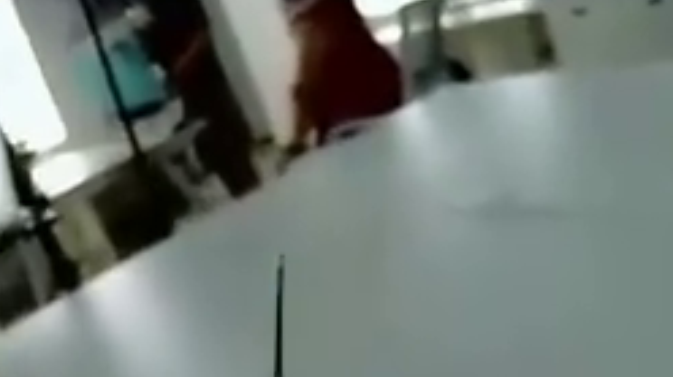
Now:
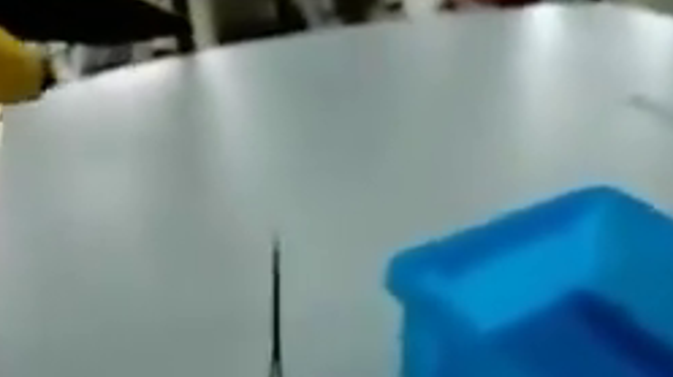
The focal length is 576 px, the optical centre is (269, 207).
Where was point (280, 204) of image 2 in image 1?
out of view
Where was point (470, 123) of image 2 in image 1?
[321, 309]
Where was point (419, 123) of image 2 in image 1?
[274, 327]
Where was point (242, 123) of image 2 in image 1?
[118, 376]
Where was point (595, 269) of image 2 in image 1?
out of view
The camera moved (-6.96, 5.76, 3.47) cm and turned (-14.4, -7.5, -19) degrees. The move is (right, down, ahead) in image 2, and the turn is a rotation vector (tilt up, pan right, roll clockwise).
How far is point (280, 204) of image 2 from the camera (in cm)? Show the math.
Same point in image 1: out of view, so can't triangulate
Depth by eye ~ 36.1 cm
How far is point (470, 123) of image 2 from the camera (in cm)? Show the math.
Same point in image 1: (321, 309)
Lens distortion: too large to triangulate
Depth by eye ~ 45.6 cm
